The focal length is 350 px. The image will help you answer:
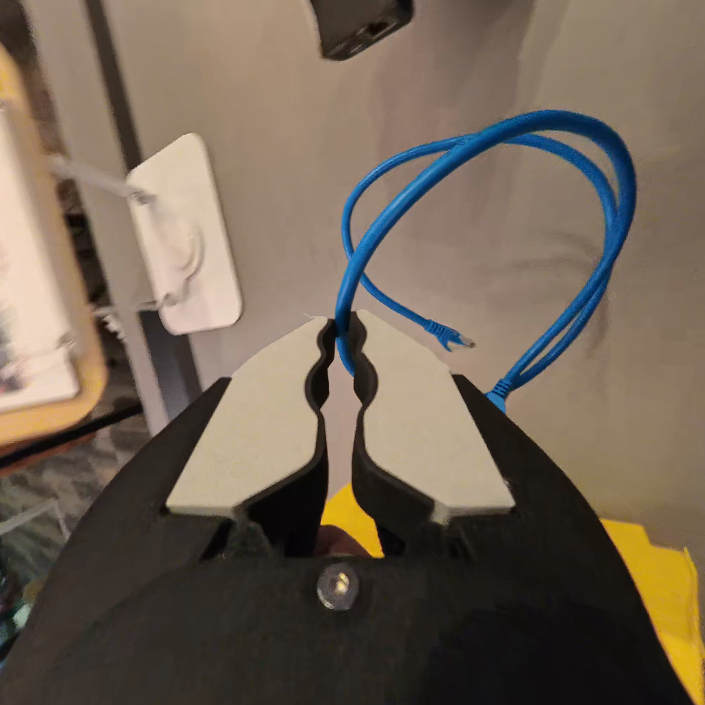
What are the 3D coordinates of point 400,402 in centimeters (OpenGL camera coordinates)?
(1.2, -1.2, -8.6)

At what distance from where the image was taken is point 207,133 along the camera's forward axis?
0.383 m

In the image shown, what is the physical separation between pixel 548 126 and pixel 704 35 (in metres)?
0.180

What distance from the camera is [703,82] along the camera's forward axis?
20.1cm

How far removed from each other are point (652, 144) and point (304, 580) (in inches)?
11.84

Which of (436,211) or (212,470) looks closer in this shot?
(212,470)

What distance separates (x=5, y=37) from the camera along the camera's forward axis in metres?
1.748

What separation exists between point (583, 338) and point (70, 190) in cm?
246.3

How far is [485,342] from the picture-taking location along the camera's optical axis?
297mm

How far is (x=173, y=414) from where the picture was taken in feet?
1.857

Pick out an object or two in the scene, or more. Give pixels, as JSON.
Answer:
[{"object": "blue ethernet cord", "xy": [348, 272]}]

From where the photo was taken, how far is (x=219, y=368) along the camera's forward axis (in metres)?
0.478

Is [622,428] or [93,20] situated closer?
[622,428]

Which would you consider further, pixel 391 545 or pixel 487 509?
pixel 391 545

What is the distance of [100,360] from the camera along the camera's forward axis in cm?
31.8

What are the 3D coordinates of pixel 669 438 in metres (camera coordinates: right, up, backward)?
(0.222, -0.060, -0.253)

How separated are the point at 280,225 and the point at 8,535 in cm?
673.2

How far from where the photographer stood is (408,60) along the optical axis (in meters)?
0.269
